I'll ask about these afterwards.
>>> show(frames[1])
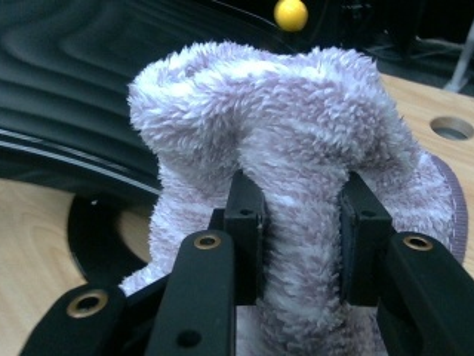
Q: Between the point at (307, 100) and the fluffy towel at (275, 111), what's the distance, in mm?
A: 9
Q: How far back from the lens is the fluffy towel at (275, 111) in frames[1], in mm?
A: 88
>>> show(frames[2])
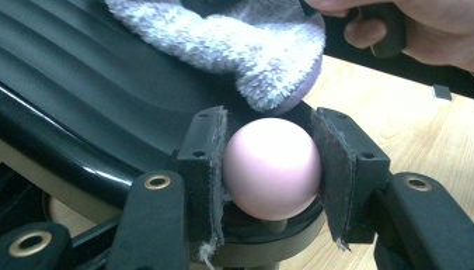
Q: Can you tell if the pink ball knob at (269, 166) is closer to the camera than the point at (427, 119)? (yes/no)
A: yes
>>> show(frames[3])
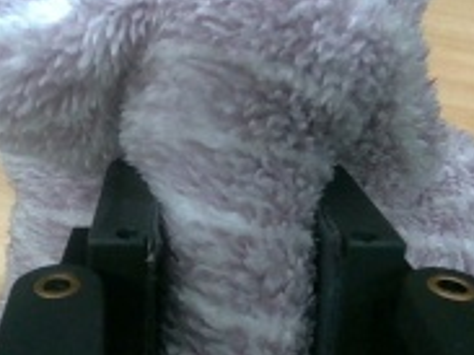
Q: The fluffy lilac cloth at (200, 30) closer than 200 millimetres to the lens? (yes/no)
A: yes
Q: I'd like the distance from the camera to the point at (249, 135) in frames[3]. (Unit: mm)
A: 85
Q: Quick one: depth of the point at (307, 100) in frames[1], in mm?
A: 87
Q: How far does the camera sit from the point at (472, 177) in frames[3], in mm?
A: 125
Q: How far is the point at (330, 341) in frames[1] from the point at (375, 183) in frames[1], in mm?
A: 52
